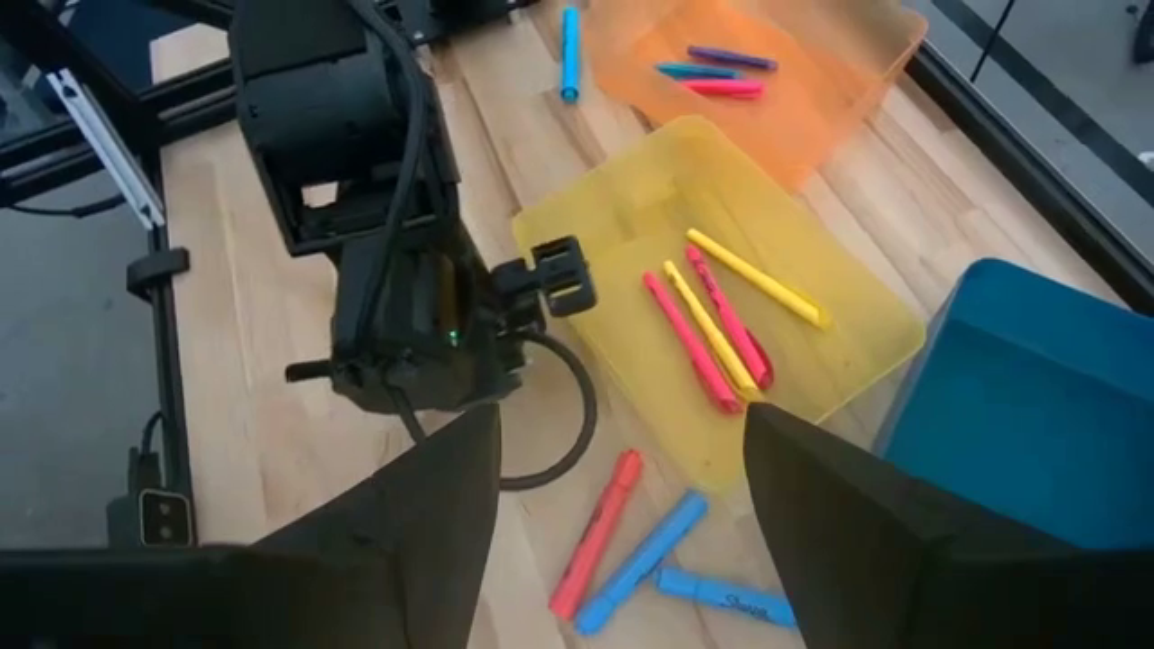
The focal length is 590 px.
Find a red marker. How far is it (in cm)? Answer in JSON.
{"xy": [610, 503], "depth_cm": 41.0}
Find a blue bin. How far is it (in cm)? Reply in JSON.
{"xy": [1019, 422], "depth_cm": 41.1}
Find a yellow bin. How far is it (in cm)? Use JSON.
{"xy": [682, 182], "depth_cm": 52.6}
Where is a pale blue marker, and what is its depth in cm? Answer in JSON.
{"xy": [574, 89], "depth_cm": 57.8}
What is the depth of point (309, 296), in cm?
53.0
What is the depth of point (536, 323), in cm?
40.2
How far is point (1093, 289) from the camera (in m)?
0.446
